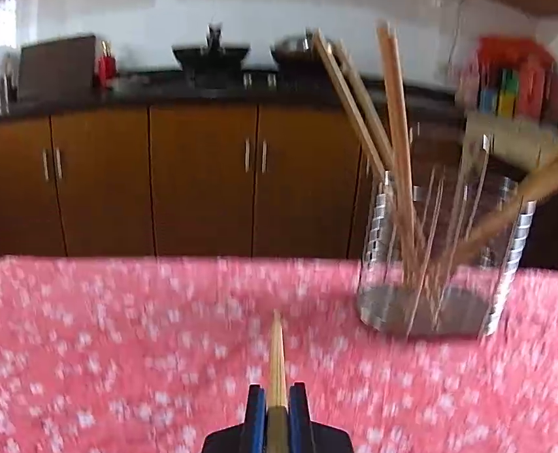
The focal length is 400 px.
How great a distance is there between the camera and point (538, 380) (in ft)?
0.881

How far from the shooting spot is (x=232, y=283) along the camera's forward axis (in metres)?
0.386

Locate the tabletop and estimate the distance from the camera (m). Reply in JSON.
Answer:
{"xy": [19, 394], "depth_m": 0.221}

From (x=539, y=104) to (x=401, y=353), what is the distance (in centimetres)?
180.6

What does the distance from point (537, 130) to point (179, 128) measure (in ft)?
3.630

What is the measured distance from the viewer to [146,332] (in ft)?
0.996

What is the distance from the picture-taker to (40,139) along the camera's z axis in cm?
125.8

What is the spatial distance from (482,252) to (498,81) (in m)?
1.885

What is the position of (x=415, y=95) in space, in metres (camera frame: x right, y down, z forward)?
(0.668, -0.671, 1.860)

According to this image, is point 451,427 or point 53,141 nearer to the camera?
point 451,427

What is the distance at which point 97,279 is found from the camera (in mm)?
376

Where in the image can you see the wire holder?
(437, 257)

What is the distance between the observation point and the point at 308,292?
380 millimetres

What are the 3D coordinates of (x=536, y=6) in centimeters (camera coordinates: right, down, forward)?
(129.8, -121.1, 154.5)

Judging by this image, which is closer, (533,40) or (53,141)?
(53,141)

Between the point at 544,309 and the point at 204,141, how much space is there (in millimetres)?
1171

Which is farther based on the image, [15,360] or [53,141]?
[53,141]

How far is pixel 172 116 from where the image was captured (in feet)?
4.256

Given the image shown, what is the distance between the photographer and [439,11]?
1725mm
